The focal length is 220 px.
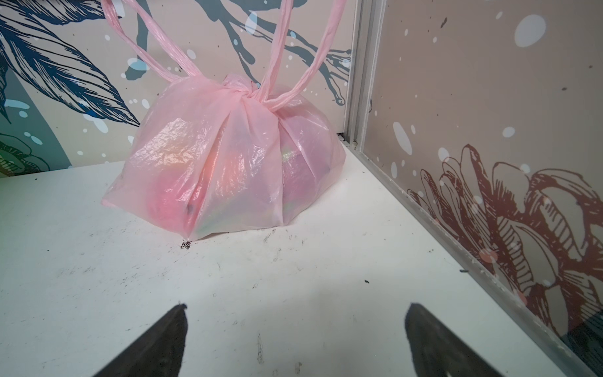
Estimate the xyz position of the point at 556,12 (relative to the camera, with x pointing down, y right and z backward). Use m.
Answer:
(-0.134, 0.207, -0.183)

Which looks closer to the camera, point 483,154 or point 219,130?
point 219,130

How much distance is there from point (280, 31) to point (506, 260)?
0.34m

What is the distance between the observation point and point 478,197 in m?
0.28

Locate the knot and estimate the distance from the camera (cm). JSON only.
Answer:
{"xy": [244, 88], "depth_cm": 26.9}

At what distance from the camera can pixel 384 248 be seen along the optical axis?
26.0cm

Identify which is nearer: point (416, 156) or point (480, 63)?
point (480, 63)

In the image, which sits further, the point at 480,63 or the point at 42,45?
the point at 42,45

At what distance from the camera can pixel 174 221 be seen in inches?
9.26

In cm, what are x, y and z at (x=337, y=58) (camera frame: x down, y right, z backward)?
(-24.6, 7.1, -45.0)

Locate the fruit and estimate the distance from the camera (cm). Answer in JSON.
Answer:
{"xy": [174, 199], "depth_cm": 23.1}

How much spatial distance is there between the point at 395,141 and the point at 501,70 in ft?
0.62

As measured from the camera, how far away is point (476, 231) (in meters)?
0.29

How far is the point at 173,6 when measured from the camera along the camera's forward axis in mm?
346

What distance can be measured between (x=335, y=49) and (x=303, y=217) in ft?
1.09

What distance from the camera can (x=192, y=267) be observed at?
0.24m

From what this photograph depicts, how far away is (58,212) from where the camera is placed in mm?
307

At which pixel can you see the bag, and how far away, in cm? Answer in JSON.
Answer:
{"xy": [229, 164], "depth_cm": 23.2}

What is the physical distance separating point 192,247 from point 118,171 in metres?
0.25

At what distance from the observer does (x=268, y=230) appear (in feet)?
0.93
